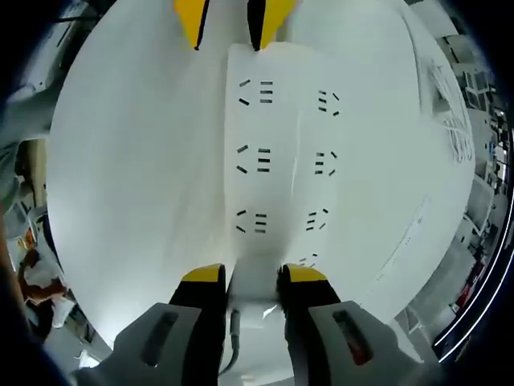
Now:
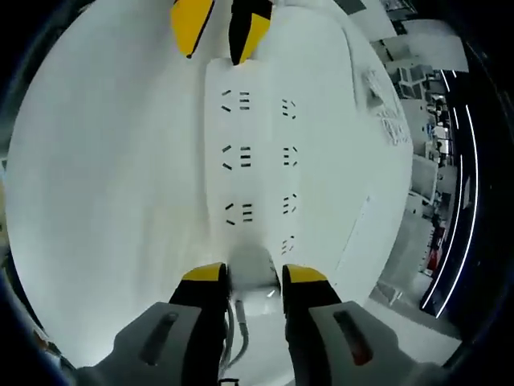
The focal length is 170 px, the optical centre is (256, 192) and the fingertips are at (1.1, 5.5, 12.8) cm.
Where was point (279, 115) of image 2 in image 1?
[312, 110]
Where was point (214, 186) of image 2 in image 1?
[229, 188]
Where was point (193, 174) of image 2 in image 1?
[214, 173]
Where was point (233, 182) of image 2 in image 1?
[247, 188]
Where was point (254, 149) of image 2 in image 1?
[275, 152]
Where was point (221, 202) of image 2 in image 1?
[234, 206]
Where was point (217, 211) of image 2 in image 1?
[230, 216]
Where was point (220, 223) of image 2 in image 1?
[232, 229]
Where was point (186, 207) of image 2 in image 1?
[206, 207]
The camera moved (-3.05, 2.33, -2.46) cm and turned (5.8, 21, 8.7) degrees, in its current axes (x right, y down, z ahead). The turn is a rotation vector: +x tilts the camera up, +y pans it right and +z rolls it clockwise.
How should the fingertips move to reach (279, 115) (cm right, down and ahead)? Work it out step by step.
Same point in image 1: (312, 110)
Lens distortion: too large to triangulate
Estimated depth ≈ 15.1 cm
Right of the camera ≈ 2.2 cm
Down from the camera ≈ -7.4 cm
From the fingertips = (right, down, depth) - fingertips = (2.2, -7.4, 15.1) - (1.1, 5.5, 12.8) = (1.1, -12.9, 2.3) cm
Between the fingers? no
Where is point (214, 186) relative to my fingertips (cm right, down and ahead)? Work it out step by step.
Same point in image 1: (229, 188)
Lens distortion: small
With the camera's turn undone = (229, 188) rotated by (-5.8, -21, -8.7) degrees = (159, 216)
Shift in x = 159 - 214 = -55 px
Pixels from centre = 159 - 256 = -97 px
Depth = (focal length × move right - pixels from centre × move ahead) / shift = (170 × (-3.05) - (-97) × (-2.46)) / (-55) = (-518.5 - 238.62) / (-55) = -757.12 / (-55) = 13.8 cm
Right of the camera = (x - centre x) × depth / focal length = (214 - 256) × 13.8 / 170 = -3.4 cm
Down from the camera = (y - centre y) × depth / focal length = (186 - 192) × 13.8 / 170 = -0.5 cm
From the fingertips = (right, down, depth) - fingertips = (-3.4, -0.5, 13.8) - (1.1, 5.5, 12.8) = (-4.5, -6.0, 1.0) cm
Between the fingers? no
